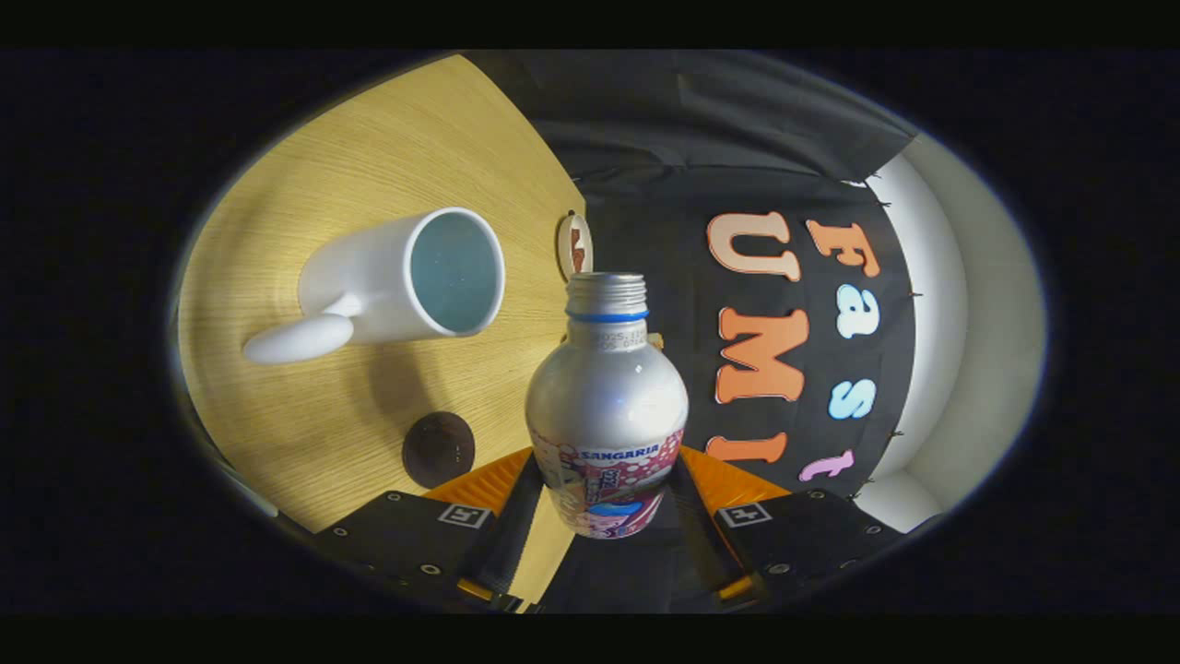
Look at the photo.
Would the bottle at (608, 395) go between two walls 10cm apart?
yes

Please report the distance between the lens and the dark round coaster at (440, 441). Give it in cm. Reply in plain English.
The dark round coaster at (440, 441) is at a depth of 24.8cm.

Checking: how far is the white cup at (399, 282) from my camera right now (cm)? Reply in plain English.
The white cup at (399, 282) sits 9.8cm from the camera.

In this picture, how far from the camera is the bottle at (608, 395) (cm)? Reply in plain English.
From the viewpoint of this photo, the bottle at (608, 395) is 9.8cm away.

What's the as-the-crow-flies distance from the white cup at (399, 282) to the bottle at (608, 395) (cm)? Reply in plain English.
Measured point to point, the white cup at (399, 282) and the bottle at (608, 395) are 9.6cm apart.

